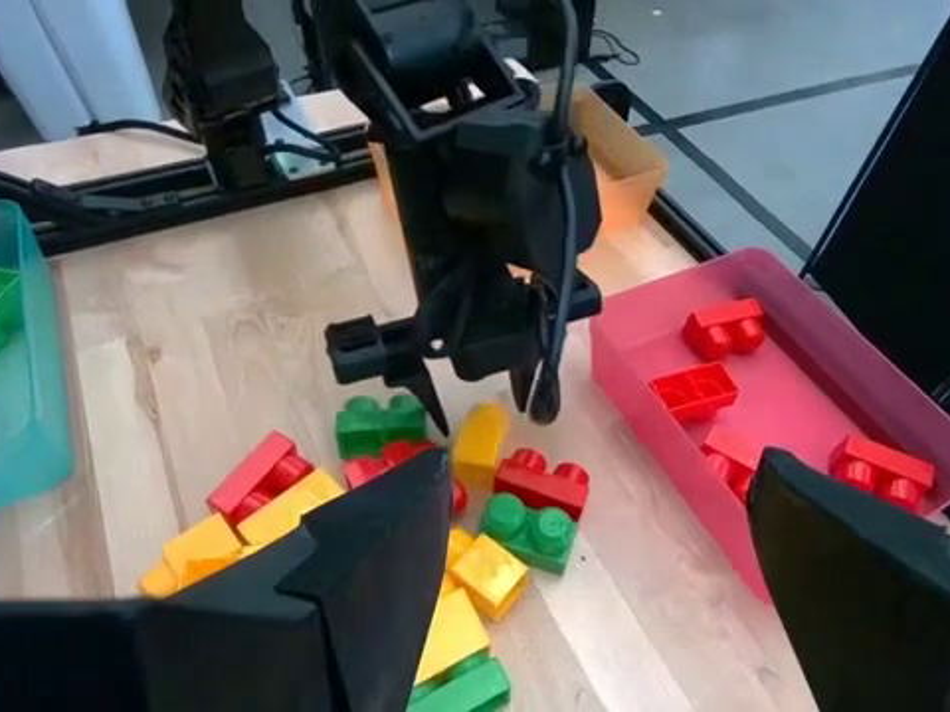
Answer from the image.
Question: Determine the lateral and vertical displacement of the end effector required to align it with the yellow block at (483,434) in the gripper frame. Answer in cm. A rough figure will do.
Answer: 5 cm left / 15 cm down

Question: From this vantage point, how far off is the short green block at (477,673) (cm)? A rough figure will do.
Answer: About 35 cm

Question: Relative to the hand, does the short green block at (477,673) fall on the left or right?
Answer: Left

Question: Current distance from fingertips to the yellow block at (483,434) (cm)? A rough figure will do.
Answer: About 35 cm

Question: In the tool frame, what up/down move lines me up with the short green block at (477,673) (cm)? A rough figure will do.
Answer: 23 cm down

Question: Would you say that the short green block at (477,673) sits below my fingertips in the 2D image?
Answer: Yes

